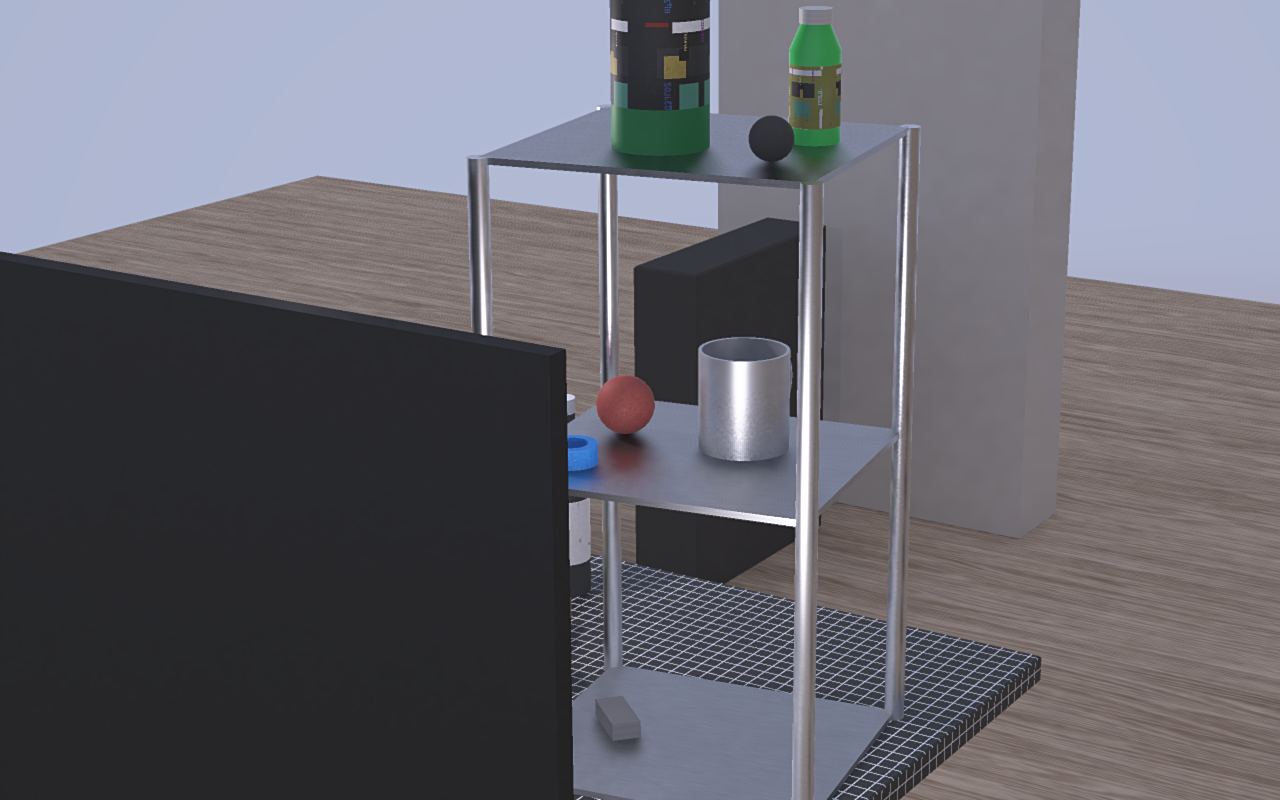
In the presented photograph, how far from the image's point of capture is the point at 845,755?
221.8cm

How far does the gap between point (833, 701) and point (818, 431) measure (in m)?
0.477

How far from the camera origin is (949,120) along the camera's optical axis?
4.650 meters

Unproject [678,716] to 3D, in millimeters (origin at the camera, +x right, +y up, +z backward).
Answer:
(39, -317, -2306)

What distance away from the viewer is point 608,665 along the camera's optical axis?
7.952ft

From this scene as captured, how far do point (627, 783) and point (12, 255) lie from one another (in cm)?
75.2

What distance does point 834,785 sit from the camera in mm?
2157

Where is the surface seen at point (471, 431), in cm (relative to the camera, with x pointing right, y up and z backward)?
(-11.9, -2.2, -162.1)

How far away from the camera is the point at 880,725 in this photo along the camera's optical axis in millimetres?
2282

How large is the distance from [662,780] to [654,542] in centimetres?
233.6

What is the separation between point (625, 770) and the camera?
219.1 cm

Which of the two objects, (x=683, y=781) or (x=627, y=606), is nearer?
(x=683, y=781)

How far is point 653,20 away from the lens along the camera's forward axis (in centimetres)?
197.9

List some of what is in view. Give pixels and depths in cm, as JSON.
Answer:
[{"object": "ball", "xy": [771, 138], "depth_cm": 195.9}]

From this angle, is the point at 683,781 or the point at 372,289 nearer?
the point at 683,781

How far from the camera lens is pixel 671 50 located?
1.987m

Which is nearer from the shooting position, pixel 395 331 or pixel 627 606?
pixel 395 331
